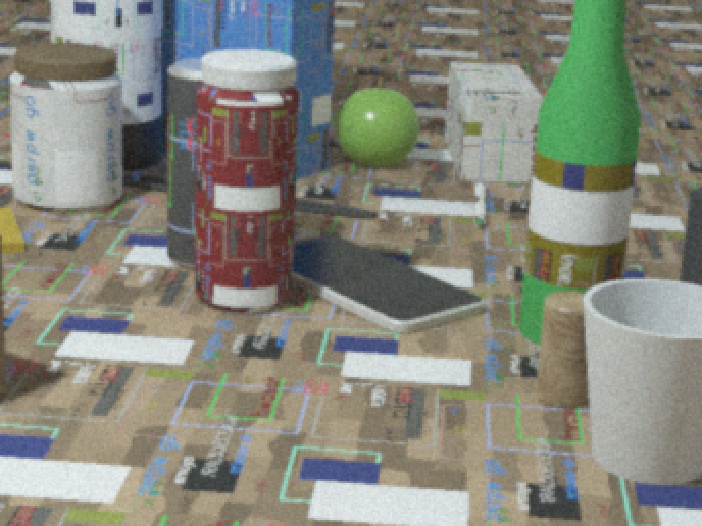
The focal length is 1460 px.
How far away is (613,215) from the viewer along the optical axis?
2.755 ft

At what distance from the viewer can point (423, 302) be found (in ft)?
2.976

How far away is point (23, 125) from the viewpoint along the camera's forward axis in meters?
1.055

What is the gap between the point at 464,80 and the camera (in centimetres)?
123.1

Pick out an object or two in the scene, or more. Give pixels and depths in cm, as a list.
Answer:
- cup (660, 376): 67.9 cm
- cylinder (564, 351): 77.6 cm

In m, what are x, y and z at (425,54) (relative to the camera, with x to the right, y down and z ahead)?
(0.089, -0.249, 1.730)

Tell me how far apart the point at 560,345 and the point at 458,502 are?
132mm

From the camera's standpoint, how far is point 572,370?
0.779 metres

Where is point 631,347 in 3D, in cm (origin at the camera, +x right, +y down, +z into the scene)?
(13.1, 4.0, 67.9)

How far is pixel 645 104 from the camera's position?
1522 mm

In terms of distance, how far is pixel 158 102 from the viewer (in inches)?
47.04

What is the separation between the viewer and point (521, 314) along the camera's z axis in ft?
2.910
